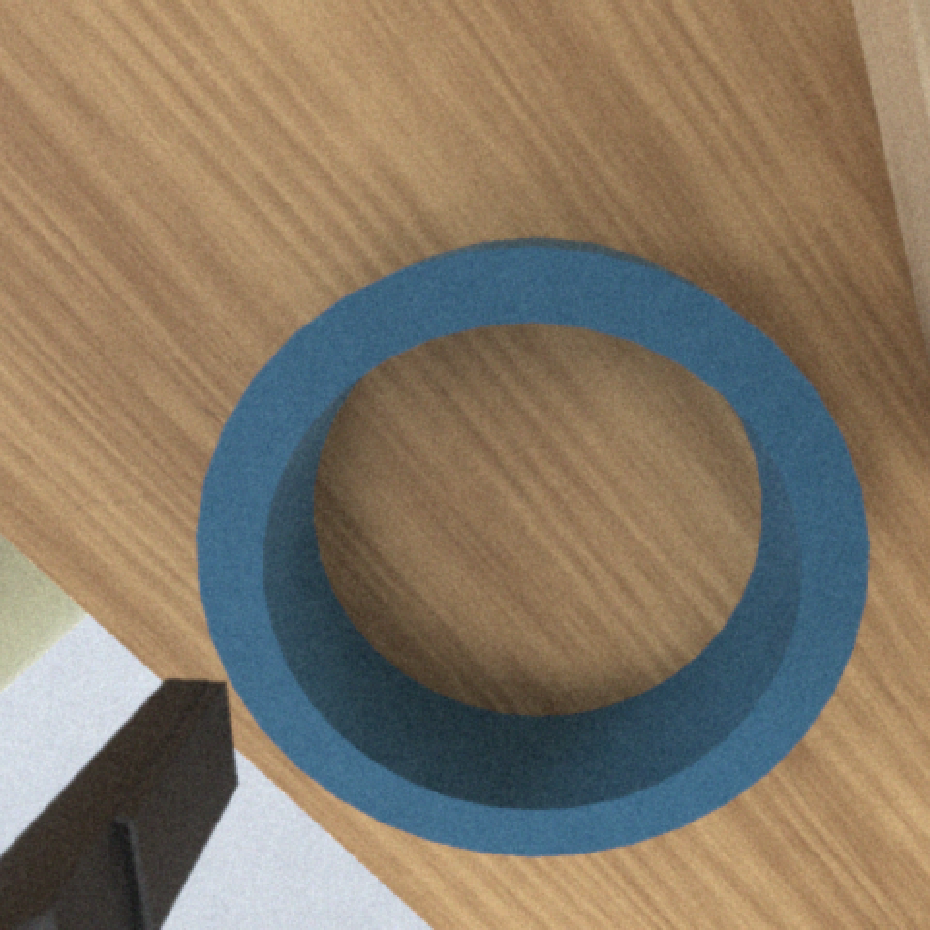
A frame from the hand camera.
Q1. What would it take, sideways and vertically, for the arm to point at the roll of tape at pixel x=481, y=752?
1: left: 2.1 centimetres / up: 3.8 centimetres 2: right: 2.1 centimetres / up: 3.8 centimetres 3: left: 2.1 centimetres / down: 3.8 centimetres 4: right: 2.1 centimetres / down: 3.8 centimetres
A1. 3

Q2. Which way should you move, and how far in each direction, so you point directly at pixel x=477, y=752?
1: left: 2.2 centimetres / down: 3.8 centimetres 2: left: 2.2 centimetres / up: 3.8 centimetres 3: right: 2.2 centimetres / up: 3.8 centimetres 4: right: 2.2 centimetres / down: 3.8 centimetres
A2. 1

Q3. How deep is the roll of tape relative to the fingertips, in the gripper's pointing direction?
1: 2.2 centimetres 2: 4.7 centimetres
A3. 2

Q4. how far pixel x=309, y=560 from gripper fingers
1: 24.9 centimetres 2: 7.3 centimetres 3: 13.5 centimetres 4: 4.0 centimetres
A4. 2

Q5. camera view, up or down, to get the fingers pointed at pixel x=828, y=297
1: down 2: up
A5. 2

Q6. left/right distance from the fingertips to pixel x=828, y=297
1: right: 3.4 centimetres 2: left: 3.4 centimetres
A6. 1

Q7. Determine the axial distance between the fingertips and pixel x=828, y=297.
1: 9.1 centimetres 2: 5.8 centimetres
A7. 2

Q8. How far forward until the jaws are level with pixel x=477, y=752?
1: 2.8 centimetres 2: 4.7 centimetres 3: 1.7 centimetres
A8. 2

